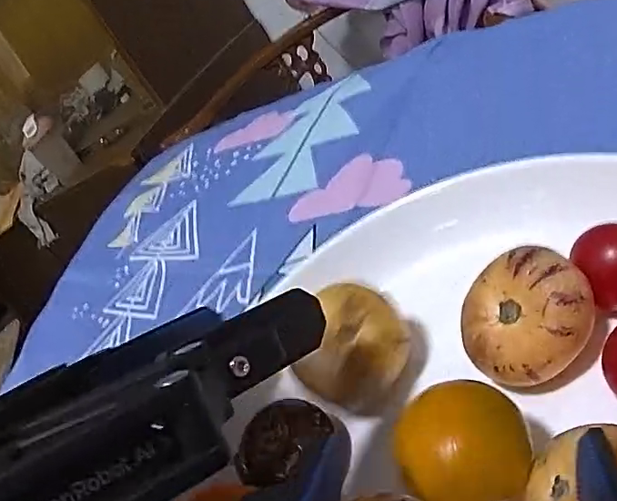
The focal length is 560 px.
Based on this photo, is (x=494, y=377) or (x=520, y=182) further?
(x=520, y=182)

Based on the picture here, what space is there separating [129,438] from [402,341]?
0.410 ft

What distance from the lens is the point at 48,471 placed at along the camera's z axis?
88 millimetres

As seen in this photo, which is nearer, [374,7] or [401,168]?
[401,168]

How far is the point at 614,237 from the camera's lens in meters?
0.163

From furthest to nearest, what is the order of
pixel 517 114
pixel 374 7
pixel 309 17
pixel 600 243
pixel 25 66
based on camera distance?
pixel 25 66, pixel 309 17, pixel 374 7, pixel 517 114, pixel 600 243

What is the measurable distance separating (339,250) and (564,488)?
0.149 metres

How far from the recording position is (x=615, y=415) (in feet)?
0.497

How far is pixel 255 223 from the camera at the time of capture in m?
0.385

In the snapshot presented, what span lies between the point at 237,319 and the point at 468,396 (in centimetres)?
6.7

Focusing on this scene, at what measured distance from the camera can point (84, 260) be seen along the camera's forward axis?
0.558 metres

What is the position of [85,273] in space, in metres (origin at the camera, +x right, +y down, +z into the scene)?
(-0.226, 0.018, 0.533)

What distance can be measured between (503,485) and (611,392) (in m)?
0.047

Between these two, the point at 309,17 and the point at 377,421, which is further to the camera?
the point at 309,17

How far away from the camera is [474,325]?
0.578ft

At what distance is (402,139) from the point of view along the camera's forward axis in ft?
1.121

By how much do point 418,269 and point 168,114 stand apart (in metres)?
0.996

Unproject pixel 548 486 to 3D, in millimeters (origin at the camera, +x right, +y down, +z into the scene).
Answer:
(57, 58, 119)

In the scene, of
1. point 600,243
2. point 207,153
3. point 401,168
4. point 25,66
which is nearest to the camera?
point 600,243

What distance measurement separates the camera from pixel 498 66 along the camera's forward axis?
1.123 feet

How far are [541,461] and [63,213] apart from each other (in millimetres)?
1356

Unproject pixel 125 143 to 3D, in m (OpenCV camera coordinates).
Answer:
(-0.395, -0.224, 1.129)

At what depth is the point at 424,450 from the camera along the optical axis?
0.467 feet
